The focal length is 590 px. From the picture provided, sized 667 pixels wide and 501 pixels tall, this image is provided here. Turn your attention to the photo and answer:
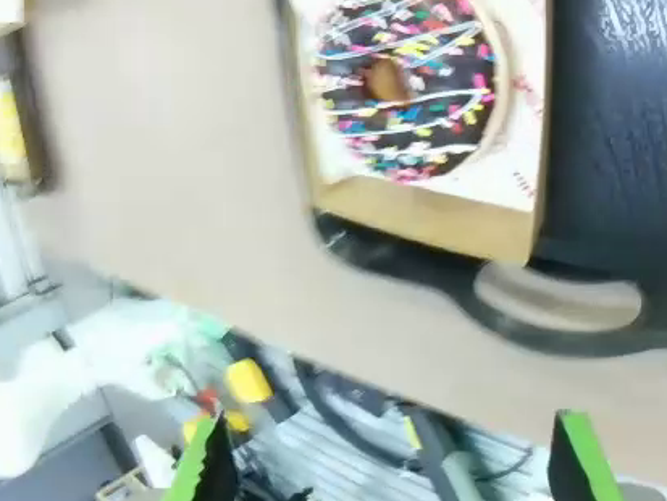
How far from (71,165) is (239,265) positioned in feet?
1.03

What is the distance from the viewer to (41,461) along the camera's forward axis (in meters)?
3.92

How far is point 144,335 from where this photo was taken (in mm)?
898

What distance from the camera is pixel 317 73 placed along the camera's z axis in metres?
0.27

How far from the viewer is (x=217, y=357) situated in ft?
2.85

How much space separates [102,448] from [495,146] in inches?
185.50

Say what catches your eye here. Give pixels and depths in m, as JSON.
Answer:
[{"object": "sprinkled donut", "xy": [401, 73], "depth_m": 0.234}]

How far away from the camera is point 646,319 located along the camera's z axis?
22.6 cm

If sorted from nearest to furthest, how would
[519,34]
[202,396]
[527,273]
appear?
[519,34] → [527,273] → [202,396]

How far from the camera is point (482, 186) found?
0.24 meters

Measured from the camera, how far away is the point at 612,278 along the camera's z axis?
24.5cm

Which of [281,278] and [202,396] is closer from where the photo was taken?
[281,278]

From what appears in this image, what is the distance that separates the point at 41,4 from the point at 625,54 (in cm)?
59.5

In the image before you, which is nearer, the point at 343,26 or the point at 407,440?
the point at 343,26

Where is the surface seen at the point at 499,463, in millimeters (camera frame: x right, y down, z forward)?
(163, 211, 539)

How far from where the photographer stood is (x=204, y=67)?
0.40 metres

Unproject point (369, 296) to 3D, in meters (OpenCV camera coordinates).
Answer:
(0.022, 0.029, 0.371)

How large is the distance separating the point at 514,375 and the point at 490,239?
0.361ft
